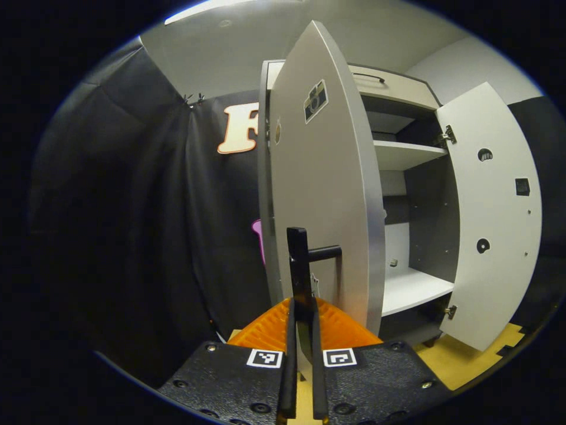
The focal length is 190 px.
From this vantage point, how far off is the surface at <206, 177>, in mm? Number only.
509
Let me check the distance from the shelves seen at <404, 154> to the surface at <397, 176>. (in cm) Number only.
13.7
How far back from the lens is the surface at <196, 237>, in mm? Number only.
513
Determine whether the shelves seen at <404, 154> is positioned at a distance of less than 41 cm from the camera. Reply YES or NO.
YES.
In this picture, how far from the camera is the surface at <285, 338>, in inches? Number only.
3.2
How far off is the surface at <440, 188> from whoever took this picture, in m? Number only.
0.240
